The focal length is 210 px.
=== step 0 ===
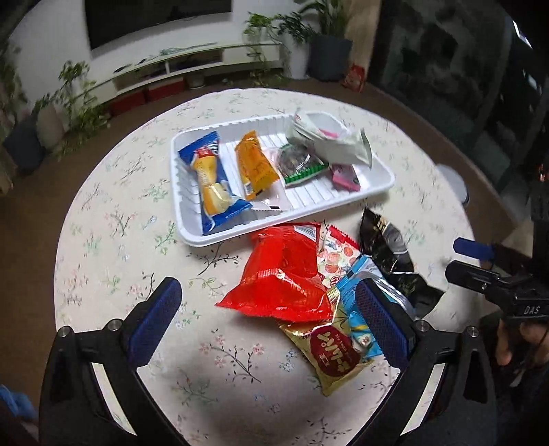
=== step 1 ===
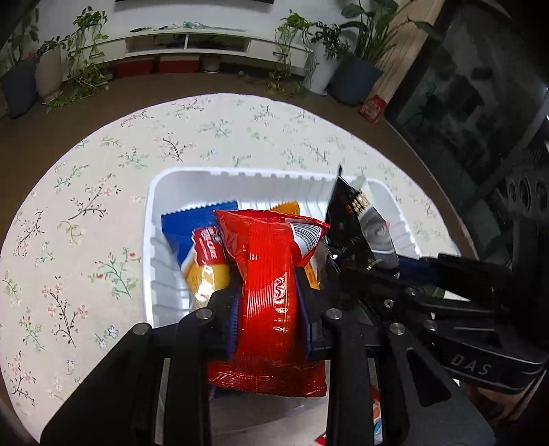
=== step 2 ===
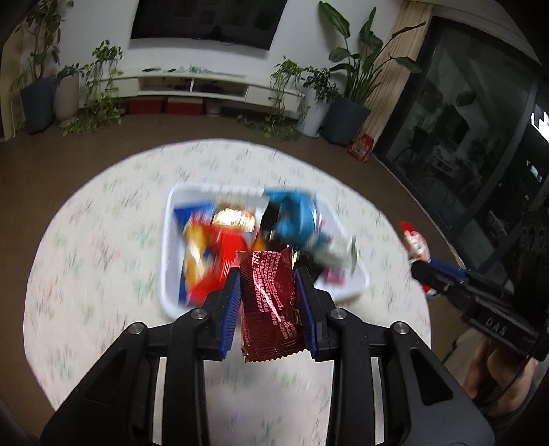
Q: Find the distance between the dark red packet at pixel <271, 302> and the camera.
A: The depth is 11 cm.
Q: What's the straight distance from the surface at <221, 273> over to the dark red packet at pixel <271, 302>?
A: I'd say 10 cm.
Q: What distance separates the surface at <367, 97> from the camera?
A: Approximately 185 cm.
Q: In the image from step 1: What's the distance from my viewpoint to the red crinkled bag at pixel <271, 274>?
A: Roughly 10 cm from the viewpoint.
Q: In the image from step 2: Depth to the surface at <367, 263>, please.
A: About 36 cm from the camera.
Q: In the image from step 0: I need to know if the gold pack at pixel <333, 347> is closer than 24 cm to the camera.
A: yes
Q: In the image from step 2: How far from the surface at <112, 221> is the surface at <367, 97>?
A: Roughly 248 cm in a straight line.
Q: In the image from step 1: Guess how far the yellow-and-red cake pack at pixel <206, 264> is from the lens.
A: Roughly 12 cm from the viewpoint.
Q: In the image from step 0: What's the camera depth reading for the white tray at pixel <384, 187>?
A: The camera is 24 cm from the white tray at pixel <384, 187>.
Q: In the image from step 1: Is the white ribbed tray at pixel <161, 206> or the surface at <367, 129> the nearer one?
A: The white ribbed tray at pixel <161, 206>, I think.
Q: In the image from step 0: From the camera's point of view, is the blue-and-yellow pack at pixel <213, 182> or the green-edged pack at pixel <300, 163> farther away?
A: The farther one is the green-edged pack.
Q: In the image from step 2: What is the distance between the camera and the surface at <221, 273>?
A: Around 20 cm.
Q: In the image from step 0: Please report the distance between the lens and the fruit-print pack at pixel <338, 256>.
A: Roughly 20 cm.
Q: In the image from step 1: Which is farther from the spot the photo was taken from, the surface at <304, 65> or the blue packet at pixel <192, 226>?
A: The surface at <304, 65> is the farther one.
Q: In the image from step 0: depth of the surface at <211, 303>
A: 18 cm or so.
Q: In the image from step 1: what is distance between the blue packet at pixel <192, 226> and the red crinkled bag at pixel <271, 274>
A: Looks like 7 cm.
